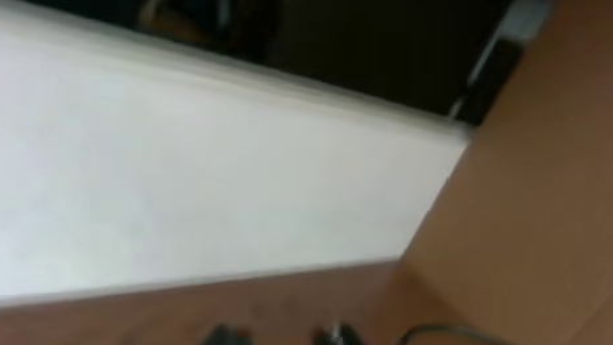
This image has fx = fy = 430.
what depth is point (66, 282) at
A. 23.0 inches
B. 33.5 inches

A. 23.0 inches

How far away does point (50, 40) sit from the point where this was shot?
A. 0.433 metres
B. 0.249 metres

A. 0.433 metres

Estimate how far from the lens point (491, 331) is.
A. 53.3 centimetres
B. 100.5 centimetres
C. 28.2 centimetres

B. 100.5 centimetres

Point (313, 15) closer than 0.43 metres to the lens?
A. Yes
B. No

B. No

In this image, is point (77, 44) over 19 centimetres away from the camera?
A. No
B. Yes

B. Yes

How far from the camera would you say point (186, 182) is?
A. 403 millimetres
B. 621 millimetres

B. 621 millimetres

